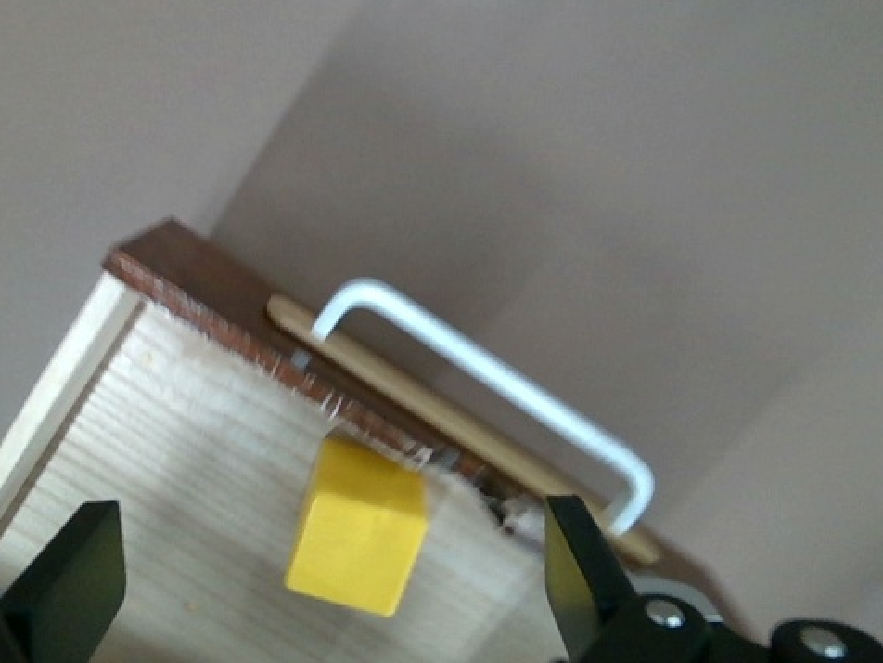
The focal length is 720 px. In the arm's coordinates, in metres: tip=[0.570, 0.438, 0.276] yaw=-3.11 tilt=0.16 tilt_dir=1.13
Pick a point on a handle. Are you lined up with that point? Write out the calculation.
Handle: pixel (370, 294)
Going straight down, the gripper lands at: (375, 310)
Error right in the picture ~ -0.002 m
Error up in the picture ~ 0.007 m
Picture right, in the arm's axes = (cos(yaw), sin(yaw)) = (cos(-3.11), sin(-3.11)) = (-1.000, -0.032)
Picture up, in the arm's axes = (-sin(yaw), cos(yaw)) = (0.032, -1.000)
Move = error right * picture right + error up * picture up = -0.002 * (-1.000, -0.032) + 0.007 * (0.032, -1.000) = (0.002, -0.007) m
New position = tip + move = (0.570, 0.438) + (0.002, -0.007) = (0.572, 0.431) m
Distance to move = sqrt(0.002**2 + (-0.007)**2) = 0.007 m
Lined up (within 0.02 m)? 0.007 < 0.02, so yes
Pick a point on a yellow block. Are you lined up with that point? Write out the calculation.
Yellow block: pixel (362, 526)
Going straight down, the gripper lands at: (375, 310)
Error right in the picture ~ -0.005 m
Error up in the picture ~ -0.085 m
Picture right, in the arm's axes = (cos(yaw), sin(yaw)) = (cos(-3.11), sin(-3.11)) = (-1.000, -0.032)
Picture up, in the arm's axes = (-sin(yaw), cos(yaw)) = (0.032, -1.000)
Move = error right * picture right + error up * picture up = -0.005 * (-1.000, -0.032) + (-0.085) * (0.032, -1.000) = (0.002, 0.085) m
New position = tip + move = (0.570, 0.438) + (0.002, 0.085) = (0.572, 0.523) m
Distance to move = sqrt(0.002**2 + 0.085**2) = 0.085 m
Lined up (within 0.02 m)? 0.085 >= 0.02, so no
